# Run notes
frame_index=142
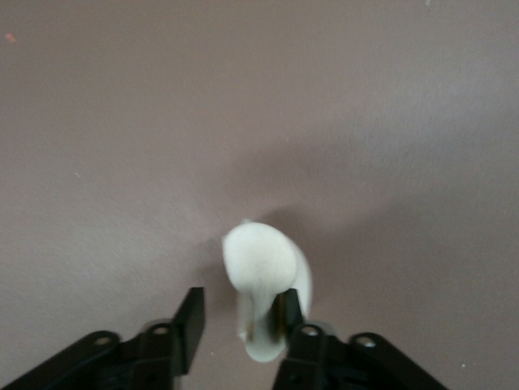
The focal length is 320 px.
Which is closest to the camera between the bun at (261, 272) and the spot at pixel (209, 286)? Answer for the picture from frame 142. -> bun at (261, 272)
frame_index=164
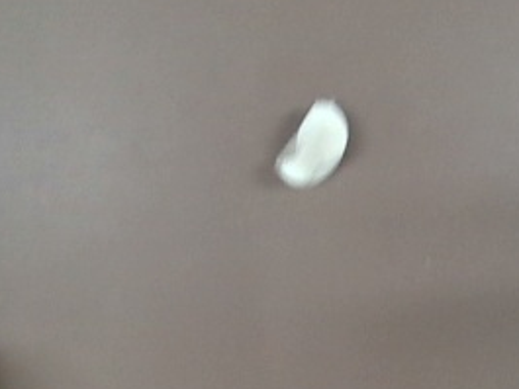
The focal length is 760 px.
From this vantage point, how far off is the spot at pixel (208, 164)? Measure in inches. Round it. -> 24
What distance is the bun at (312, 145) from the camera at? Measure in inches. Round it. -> 23
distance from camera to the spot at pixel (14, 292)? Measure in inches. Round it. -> 24
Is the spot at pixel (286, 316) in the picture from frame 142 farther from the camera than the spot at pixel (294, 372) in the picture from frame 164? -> No
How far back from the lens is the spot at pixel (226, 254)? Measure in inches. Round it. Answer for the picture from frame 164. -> 24
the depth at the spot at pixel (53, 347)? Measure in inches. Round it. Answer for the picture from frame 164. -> 24
